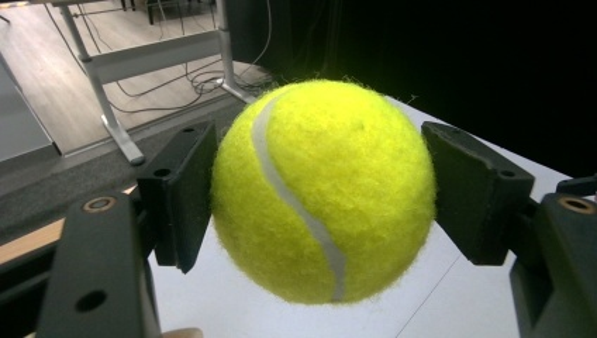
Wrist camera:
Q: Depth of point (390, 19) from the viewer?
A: 1.345 m
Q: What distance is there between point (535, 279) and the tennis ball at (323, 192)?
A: 0.052 m
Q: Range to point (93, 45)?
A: 2.595 m
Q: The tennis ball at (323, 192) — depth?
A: 0.072 m
